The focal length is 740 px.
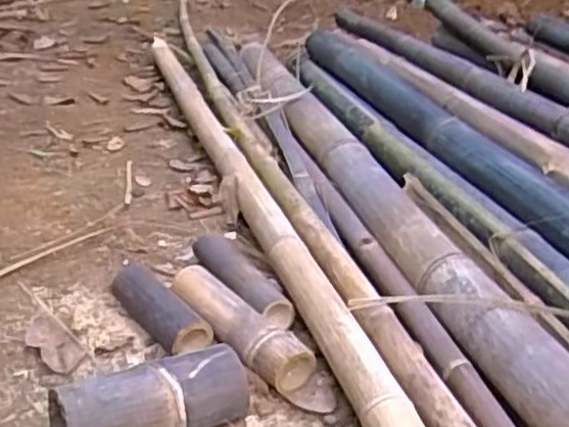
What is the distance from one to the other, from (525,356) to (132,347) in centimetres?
51.8

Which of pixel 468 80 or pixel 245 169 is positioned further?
pixel 468 80

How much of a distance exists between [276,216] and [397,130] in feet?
1.714

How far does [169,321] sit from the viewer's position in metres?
1.008

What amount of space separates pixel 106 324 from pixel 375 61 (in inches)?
46.21

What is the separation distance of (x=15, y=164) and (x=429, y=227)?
2.920 ft

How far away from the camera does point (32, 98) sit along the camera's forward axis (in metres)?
1.936

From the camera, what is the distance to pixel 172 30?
8.909 ft

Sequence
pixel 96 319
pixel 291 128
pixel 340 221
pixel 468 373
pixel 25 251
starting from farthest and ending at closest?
1. pixel 291 128
2. pixel 340 221
3. pixel 25 251
4. pixel 96 319
5. pixel 468 373

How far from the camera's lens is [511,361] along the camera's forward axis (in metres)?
0.902

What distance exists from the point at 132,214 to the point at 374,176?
461mm

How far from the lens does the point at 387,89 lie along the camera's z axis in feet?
5.811

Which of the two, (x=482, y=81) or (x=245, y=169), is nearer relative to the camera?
(x=245, y=169)

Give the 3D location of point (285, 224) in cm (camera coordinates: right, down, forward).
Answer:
(0.2, 1.8, 121.4)

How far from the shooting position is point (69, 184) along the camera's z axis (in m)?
1.456

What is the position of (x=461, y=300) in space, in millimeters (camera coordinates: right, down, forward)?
(239, 118, 995)

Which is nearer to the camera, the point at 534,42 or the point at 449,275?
the point at 449,275

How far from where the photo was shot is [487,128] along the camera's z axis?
1601 mm

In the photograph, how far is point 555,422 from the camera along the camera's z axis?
0.805m

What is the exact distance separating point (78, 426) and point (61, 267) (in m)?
0.464

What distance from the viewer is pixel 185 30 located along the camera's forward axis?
2.762 m

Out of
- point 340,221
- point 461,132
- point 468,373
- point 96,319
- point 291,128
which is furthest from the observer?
point 291,128

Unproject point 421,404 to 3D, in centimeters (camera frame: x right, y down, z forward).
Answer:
(15.9, 22.1, 84.9)
